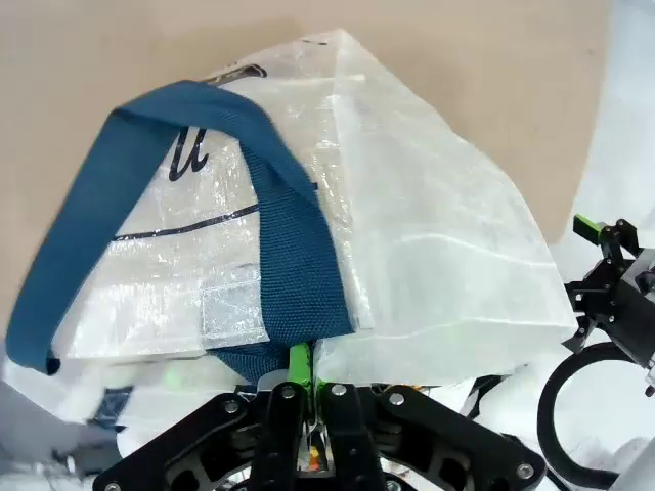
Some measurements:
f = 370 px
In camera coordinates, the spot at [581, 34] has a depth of 489 mm.
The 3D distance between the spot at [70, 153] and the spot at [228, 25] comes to 239 mm.
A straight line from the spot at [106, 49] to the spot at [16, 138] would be 156 mm long.
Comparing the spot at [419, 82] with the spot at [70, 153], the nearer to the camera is the spot at [70, 153].
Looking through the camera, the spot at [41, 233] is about 387 mm away.
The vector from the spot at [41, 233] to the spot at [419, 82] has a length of 548 mm.
